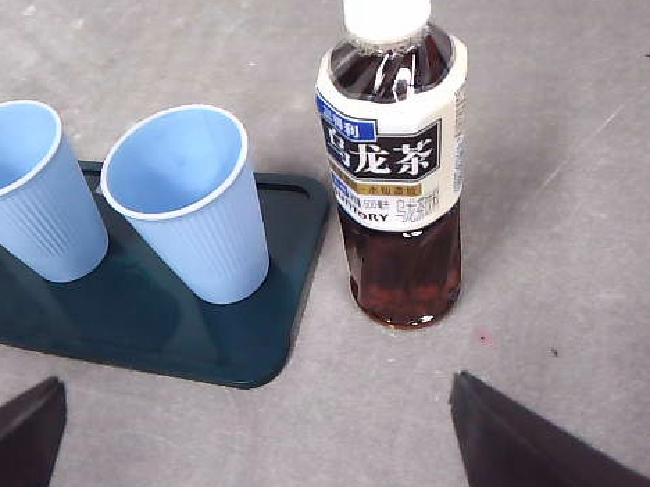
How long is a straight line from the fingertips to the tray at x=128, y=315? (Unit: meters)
Around 0.30 meters to the tray at x=128, y=315.
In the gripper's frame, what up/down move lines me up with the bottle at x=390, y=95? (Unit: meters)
It's 0.04 meters up.
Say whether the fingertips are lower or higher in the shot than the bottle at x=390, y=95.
In the shot, the fingertips appear lower than the bottle at x=390, y=95.
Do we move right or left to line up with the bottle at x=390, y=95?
Right, as far as I can tell.
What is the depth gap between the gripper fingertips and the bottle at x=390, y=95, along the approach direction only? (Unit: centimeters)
About 13 centimeters, forward only.
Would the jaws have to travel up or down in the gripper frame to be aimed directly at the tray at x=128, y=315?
The gripper should go down.
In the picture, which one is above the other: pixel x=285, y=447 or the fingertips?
The fingertips appear above pixel x=285, y=447 in the picture.
